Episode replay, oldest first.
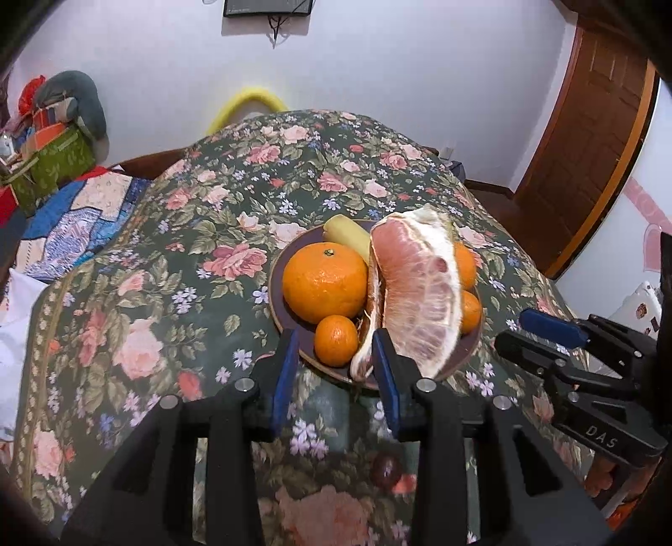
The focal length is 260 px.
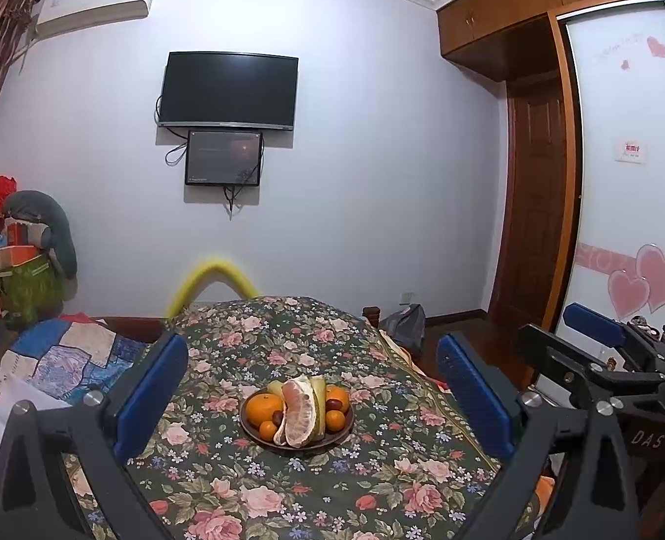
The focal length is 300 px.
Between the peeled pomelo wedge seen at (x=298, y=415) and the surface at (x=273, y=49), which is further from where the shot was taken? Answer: the surface at (x=273, y=49)
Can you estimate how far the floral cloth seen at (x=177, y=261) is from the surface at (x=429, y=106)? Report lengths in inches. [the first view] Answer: 63.4 in
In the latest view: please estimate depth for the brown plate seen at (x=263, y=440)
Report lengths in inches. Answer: 15.8 in
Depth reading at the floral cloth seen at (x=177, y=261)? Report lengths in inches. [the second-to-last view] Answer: 8.1 in
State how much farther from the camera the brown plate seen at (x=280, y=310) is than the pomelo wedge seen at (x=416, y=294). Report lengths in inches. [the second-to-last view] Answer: 1.8 in
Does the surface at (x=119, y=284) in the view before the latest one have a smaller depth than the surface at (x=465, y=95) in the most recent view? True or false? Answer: true
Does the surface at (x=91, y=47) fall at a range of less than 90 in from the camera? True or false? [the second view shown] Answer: true
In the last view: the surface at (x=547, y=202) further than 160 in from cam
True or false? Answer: false
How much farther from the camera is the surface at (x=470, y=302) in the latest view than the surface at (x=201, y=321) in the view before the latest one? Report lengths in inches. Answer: 86.9 in
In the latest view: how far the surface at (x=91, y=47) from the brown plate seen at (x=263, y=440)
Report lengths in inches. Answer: 82.8 in
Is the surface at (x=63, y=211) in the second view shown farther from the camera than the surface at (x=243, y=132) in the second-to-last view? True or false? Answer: true
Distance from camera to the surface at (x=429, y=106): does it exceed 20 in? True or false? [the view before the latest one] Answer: true
